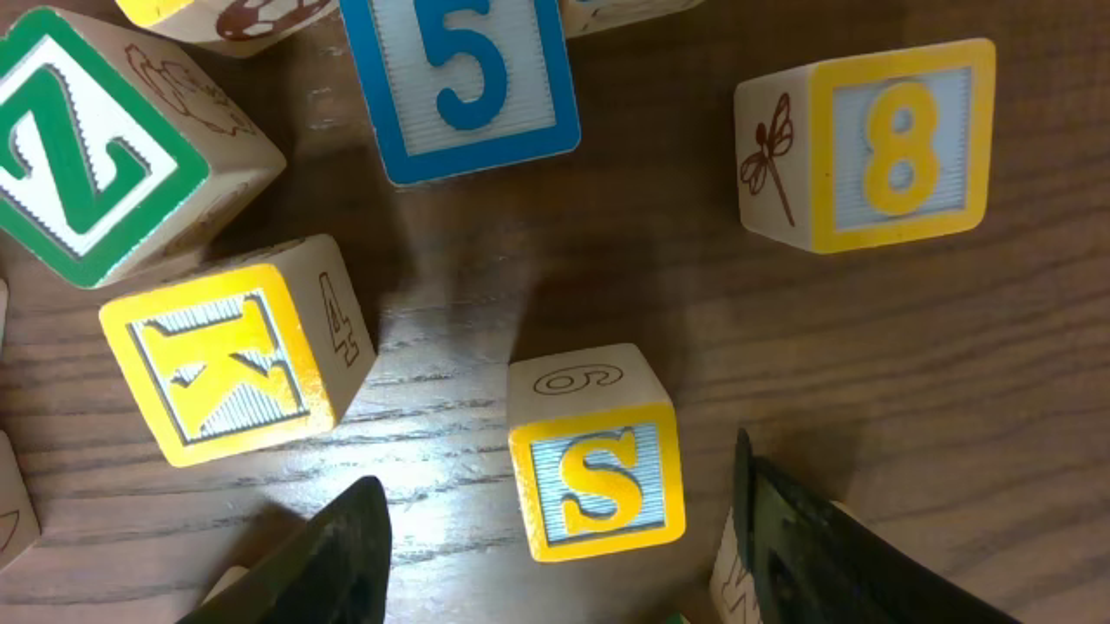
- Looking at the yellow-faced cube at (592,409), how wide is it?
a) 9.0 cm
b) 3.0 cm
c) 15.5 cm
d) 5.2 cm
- b) 3.0 cm
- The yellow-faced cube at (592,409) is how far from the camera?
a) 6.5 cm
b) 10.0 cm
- b) 10.0 cm
